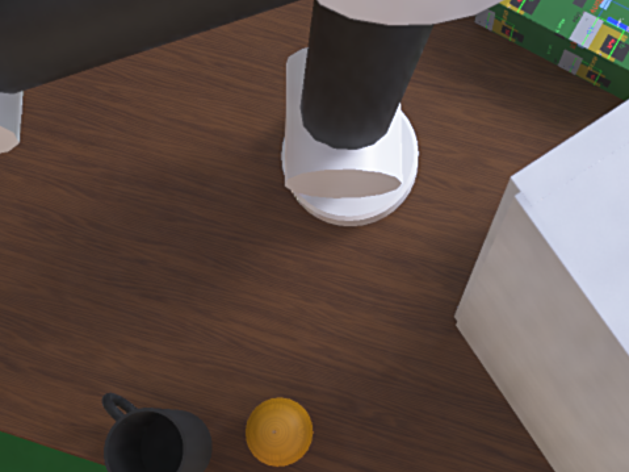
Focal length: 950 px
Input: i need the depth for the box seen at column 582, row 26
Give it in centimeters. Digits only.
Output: 94.3
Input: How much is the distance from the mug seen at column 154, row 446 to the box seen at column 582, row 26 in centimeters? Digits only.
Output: 60.5
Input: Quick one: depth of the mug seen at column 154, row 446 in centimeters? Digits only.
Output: 97.1
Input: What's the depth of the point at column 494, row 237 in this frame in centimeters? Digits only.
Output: 54.2
